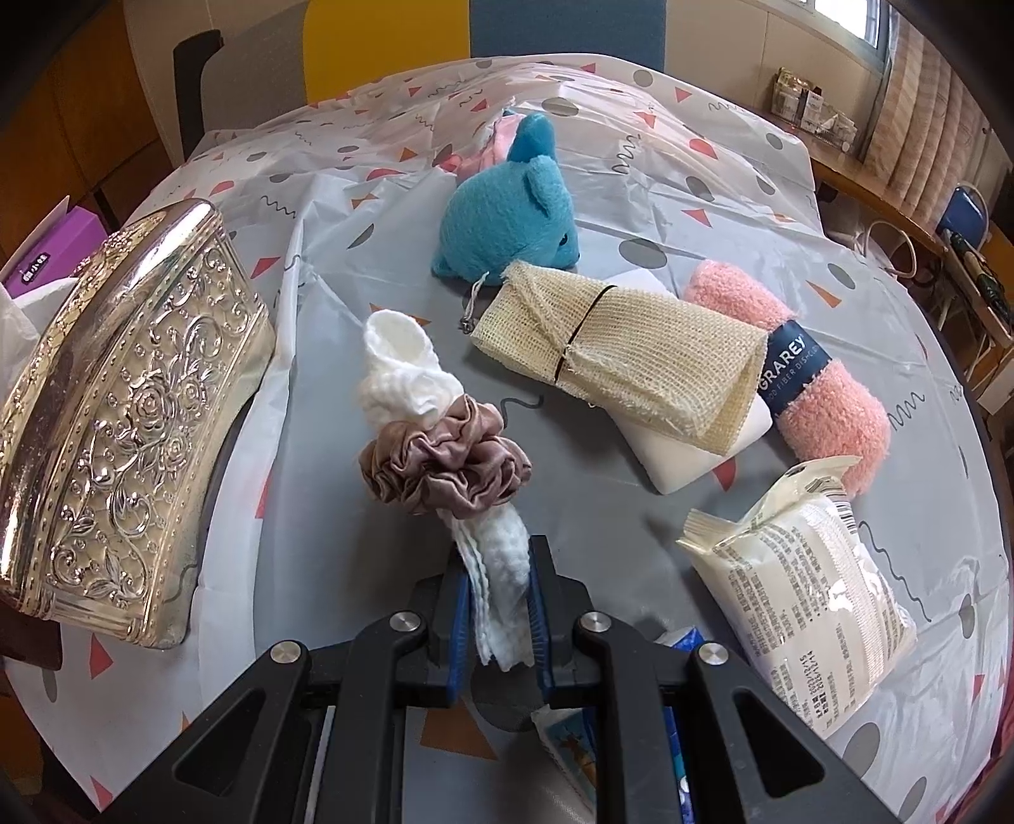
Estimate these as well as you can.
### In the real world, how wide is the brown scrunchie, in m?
0.024 m

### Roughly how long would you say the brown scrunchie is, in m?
0.042 m

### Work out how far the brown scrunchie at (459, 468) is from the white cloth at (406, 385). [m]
0.025 m

